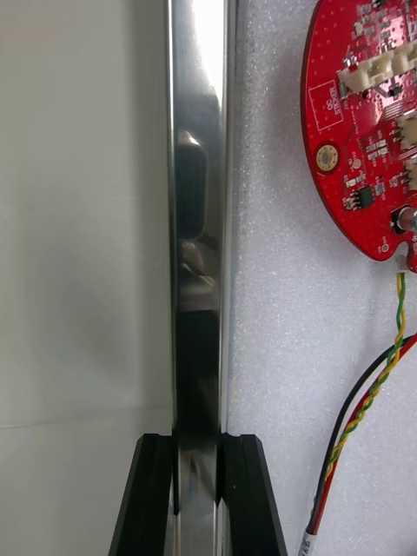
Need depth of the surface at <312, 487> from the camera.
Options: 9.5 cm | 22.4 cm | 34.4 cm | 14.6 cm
14.6 cm
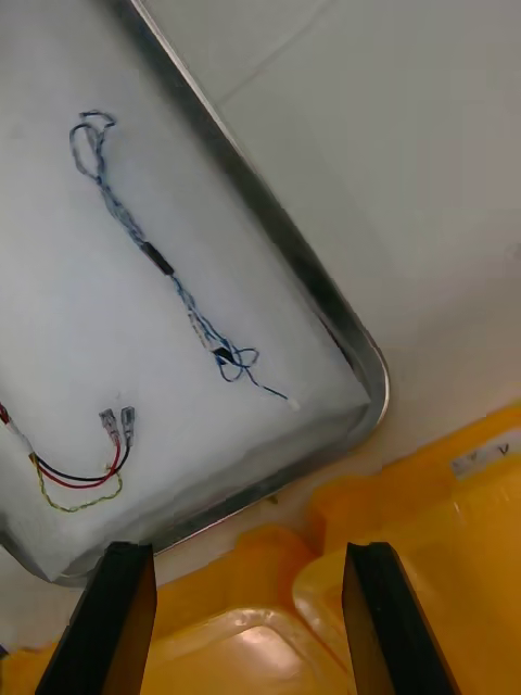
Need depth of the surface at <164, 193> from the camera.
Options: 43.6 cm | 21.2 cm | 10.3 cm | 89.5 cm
21.2 cm
